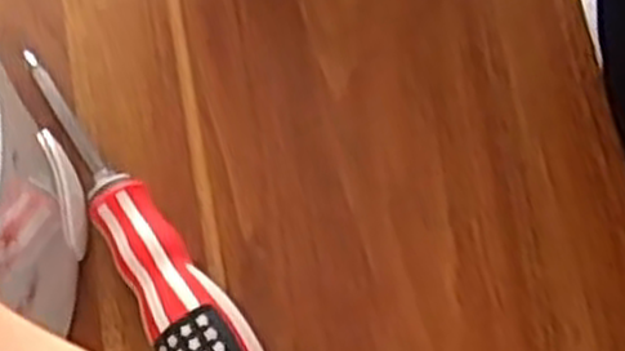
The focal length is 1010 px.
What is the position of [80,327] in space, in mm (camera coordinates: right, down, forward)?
(-93, 61, 397)

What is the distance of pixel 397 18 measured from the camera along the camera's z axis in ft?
1.460

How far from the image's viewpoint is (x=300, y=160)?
42.4 centimetres

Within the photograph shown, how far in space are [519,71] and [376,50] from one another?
0.063 meters

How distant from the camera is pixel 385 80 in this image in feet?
1.437

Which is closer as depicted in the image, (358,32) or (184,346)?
(184,346)

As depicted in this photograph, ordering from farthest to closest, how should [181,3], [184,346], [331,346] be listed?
[181,3] → [331,346] → [184,346]

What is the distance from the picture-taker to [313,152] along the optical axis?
1.398ft

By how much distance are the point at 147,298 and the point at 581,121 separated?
7.86 inches

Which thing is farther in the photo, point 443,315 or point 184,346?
point 443,315

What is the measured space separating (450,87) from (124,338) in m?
0.175

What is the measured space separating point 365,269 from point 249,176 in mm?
62

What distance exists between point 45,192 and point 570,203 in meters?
0.215

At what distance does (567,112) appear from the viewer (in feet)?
1.442

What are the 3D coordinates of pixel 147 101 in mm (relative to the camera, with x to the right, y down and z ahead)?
(-70, -32, 426)

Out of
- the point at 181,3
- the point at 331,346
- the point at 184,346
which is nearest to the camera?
the point at 184,346

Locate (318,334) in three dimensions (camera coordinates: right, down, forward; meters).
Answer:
(0.003, 0.064, 0.401)

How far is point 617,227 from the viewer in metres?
0.421

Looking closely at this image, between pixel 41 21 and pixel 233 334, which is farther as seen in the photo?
pixel 41 21

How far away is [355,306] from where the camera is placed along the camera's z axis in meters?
0.407

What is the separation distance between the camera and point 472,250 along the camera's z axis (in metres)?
0.420

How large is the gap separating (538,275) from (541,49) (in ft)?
0.330

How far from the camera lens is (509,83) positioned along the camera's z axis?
443mm
